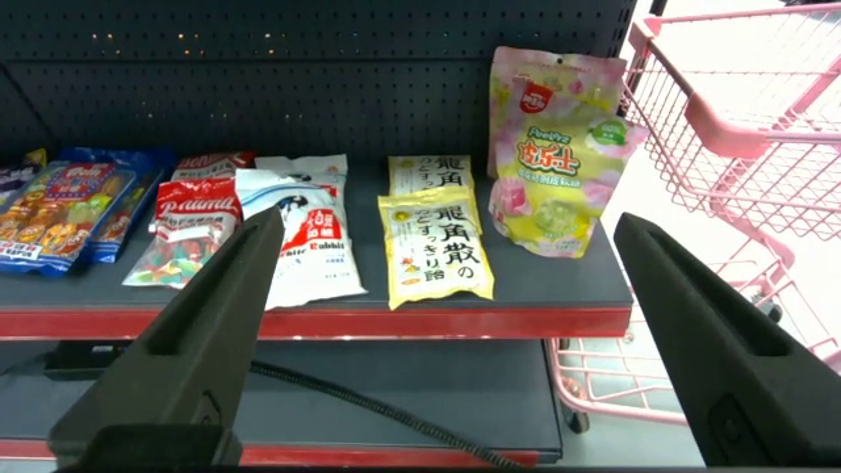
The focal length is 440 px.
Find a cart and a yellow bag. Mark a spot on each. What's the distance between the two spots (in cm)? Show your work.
Cart: pixel (745, 80), depth ≈ 67.9 cm
Yellow bag: pixel (436, 256), depth ≈ 53.7 cm
Gap across the image ≈ 56.3 cm
Depth gap = 67.9 - 53.7 = 14.2 cm
Straight-line distance = √(gap across the image² + depth gap²) = √(56.3² + 14.2²) = 58.1 cm
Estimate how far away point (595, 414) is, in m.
0.81
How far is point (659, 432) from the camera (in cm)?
88.8
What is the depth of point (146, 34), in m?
0.58
